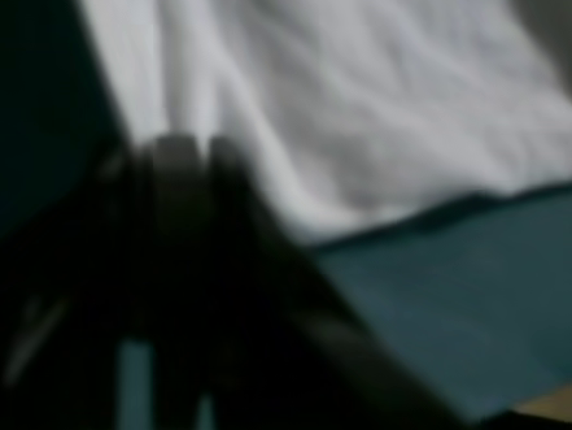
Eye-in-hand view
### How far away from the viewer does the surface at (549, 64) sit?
236 mm.

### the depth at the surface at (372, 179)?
180 mm.

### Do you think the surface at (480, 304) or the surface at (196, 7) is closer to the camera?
The surface at (196, 7).

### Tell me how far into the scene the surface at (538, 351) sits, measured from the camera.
238 mm.

